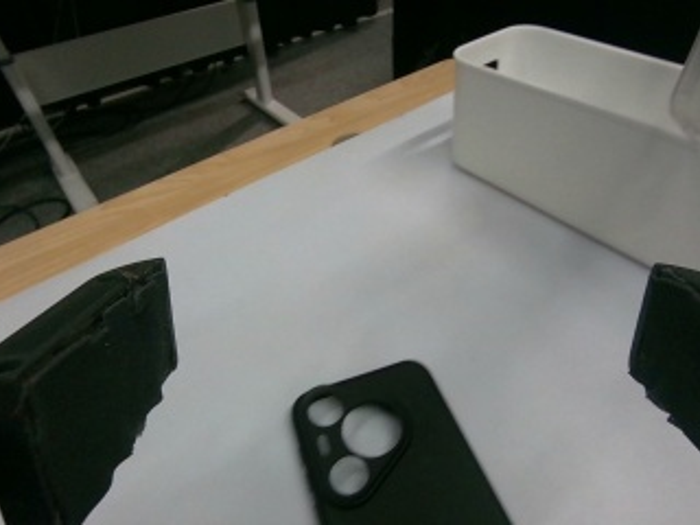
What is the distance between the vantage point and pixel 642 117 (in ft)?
1.132

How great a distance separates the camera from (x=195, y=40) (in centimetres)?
160.3

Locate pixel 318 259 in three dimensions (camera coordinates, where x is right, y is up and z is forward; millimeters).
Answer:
(-22, 2, 332)

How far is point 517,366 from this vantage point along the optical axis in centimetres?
26.3

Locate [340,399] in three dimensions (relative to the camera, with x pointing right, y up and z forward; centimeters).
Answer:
(-0.5, -6.9, 24.0)

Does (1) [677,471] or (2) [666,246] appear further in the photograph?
(2) [666,246]

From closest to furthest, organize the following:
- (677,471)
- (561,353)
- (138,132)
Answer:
(677,471), (561,353), (138,132)

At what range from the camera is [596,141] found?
0.290m

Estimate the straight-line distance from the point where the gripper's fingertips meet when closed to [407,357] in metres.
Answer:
0.167

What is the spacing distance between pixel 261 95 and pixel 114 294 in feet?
6.062

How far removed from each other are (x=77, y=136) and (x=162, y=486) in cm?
188.2

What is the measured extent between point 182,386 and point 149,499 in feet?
0.197

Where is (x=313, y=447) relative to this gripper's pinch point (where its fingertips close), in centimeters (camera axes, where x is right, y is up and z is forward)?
(-2.9, -8.1, 11.1)

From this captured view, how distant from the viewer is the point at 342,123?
1.685 ft

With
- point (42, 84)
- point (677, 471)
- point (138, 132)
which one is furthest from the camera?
point (138, 132)

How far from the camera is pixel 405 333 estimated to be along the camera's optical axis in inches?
11.12

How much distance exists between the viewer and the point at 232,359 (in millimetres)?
274

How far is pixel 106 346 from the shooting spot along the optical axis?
7.0cm

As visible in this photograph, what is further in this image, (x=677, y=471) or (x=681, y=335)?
(x=677, y=471)

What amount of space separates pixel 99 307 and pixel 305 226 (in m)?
0.289

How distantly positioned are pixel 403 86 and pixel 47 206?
1.346 metres

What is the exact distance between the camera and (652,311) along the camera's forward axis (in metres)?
0.085

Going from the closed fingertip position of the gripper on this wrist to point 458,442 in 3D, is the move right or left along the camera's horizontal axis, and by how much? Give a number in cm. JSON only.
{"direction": "right", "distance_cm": 3.9}

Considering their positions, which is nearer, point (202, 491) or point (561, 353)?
point (202, 491)

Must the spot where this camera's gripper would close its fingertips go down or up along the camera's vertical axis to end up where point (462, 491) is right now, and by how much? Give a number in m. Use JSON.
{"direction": "down", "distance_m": 0.094}

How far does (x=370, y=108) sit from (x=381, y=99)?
0.077 ft

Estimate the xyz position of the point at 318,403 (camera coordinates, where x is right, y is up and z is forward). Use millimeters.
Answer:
(-16, -72, 243)
